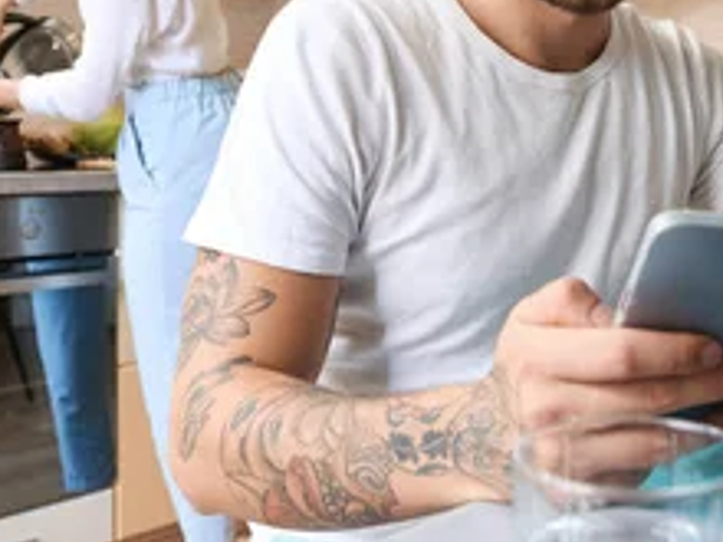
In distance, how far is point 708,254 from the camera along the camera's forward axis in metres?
0.45

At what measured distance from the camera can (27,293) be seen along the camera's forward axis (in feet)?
7.17

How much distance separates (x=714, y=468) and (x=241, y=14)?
3025 millimetres

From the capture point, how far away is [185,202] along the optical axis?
2009mm

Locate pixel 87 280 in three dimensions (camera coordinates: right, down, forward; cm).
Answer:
(-55, 1, 226)

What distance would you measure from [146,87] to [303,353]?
1.30 meters

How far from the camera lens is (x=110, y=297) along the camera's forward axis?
2.31 meters

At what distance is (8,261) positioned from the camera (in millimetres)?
2174

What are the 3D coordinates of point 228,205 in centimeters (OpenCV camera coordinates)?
(-10, -6, 86)

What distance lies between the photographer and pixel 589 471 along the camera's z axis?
41 cm

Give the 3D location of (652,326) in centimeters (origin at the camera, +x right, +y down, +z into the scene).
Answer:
(15, 3, 51)

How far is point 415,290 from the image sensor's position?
93 cm

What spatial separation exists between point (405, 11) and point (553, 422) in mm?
531

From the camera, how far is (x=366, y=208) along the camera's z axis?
934mm

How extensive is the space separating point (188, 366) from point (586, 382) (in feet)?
1.26

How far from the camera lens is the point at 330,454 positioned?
0.70 m

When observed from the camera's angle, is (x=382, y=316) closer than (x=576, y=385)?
No

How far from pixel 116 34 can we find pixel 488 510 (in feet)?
5.11

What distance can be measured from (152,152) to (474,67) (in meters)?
1.19
